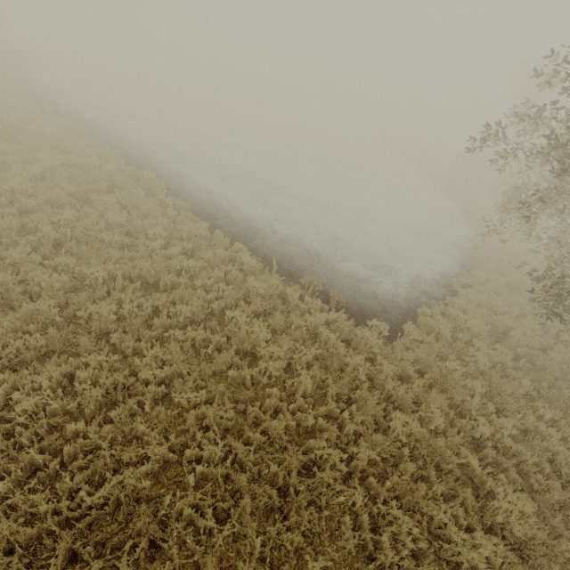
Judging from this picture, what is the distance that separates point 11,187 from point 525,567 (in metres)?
13.7

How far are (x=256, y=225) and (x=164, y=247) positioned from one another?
384cm

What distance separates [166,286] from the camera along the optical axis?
23.0 feet

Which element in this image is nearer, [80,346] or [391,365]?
[80,346]

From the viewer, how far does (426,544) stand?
4.24 metres

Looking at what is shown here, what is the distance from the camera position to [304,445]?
4.97m

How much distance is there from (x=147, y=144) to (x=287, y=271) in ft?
38.9

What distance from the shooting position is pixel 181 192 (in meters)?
11.6

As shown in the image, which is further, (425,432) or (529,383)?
(529,383)

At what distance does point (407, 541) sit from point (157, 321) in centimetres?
541

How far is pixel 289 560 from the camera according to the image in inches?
141

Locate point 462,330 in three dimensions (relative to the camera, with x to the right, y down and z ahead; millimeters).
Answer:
(5465, 1411, 8766)

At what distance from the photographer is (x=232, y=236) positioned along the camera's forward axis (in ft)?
32.6

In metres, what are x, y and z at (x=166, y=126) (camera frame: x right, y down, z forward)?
(-8.06, -10.77, 19.31)

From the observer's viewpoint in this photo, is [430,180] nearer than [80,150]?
No

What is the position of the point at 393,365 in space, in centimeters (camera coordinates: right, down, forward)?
(243, 181, 640)

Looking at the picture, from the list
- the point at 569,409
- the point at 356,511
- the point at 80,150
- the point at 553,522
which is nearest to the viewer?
the point at 356,511

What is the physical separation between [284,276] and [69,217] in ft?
19.6

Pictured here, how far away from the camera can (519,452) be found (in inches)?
225

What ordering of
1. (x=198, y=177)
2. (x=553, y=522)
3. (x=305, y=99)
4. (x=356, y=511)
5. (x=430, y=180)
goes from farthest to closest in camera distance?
(x=305, y=99) → (x=430, y=180) → (x=198, y=177) → (x=553, y=522) → (x=356, y=511)

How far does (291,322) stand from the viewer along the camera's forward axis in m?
7.06
